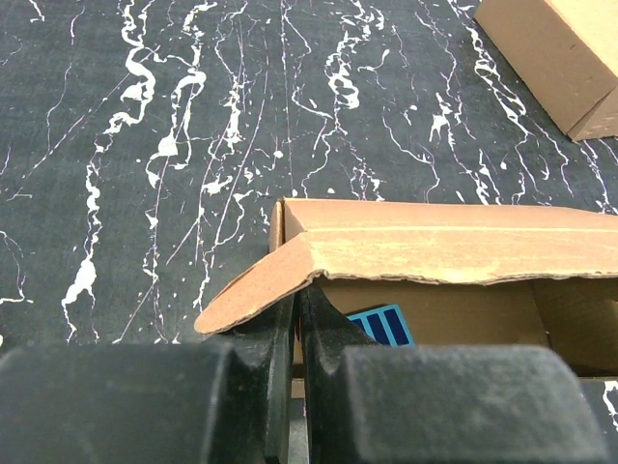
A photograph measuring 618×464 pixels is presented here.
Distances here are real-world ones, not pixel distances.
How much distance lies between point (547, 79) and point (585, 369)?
271 mm

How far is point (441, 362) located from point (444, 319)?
21.8 centimetres

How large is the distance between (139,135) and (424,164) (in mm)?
218

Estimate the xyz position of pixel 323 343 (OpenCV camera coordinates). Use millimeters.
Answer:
(5, 23, 79)

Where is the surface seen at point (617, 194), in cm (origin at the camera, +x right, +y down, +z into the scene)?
(27.0, -3.4, 32.0)

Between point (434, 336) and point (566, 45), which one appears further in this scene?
point (566, 45)

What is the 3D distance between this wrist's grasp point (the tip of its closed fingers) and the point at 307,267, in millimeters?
66

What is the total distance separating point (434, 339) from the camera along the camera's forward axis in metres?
0.228

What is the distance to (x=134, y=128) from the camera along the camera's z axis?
0.276 metres

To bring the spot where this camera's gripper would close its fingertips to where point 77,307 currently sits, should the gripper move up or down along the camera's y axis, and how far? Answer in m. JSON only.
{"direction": "down", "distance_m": 0.022}

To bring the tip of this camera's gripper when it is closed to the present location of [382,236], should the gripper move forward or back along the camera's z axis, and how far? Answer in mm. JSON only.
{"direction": "back", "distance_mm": 43}

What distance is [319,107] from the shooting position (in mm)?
315

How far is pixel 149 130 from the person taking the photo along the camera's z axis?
0.277 m

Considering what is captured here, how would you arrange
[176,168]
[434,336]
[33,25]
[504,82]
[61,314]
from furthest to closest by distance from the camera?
[504,82]
[33,25]
[176,168]
[434,336]
[61,314]

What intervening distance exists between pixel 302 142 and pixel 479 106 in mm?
179

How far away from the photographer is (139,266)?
227 mm

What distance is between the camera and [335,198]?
10.74 inches

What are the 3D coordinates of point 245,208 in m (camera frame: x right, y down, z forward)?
(-0.038, -0.018, 0.257)

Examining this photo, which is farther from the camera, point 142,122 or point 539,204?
point 539,204

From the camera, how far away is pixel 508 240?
11.0cm

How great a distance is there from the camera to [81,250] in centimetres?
22.6

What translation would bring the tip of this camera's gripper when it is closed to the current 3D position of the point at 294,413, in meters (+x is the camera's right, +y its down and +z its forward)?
(-0.002, 0.076, 0.052)

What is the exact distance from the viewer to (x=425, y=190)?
289mm

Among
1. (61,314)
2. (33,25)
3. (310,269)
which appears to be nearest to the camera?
(310,269)

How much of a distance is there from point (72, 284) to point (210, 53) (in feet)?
0.735

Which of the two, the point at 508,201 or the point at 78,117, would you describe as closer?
the point at 78,117

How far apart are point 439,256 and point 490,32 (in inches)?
16.71
